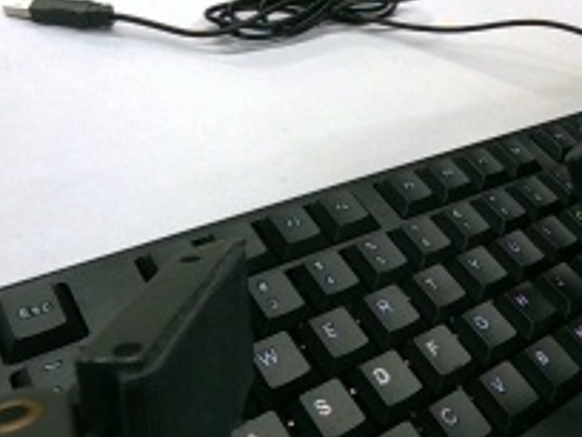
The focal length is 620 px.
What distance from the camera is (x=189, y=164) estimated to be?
0.25m

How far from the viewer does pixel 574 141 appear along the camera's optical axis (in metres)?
0.26

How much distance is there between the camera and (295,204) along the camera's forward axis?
210mm

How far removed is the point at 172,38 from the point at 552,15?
0.847ft

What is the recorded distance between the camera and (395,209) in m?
0.22

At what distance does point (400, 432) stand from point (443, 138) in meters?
0.17

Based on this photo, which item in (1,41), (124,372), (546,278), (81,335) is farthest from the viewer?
(1,41)

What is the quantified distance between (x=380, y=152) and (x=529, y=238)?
0.270 ft

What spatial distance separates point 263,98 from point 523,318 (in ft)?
0.53

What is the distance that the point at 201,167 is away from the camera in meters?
0.25

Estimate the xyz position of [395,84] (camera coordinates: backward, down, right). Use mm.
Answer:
(-314, -69, 54)

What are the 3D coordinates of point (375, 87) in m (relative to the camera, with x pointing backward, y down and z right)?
(-0.309, -0.066, 0.043)

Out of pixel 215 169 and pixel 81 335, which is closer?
pixel 81 335

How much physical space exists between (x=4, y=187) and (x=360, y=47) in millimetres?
189

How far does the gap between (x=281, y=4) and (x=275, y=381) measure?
0.23 meters

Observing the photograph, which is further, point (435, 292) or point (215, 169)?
point (215, 169)

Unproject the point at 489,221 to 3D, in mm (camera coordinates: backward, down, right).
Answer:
(-215, 1, 71)

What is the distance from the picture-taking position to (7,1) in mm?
322

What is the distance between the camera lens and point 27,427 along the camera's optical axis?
0.219 feet

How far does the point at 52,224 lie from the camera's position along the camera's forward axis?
0.22m

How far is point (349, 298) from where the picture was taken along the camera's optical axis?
0.609ft

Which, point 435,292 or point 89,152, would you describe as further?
point 89,152

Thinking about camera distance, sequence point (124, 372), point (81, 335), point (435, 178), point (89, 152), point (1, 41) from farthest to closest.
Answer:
point (1, 41) → point (89, 152) → point (435, 178) → point (81, 335) → point (124, 372)
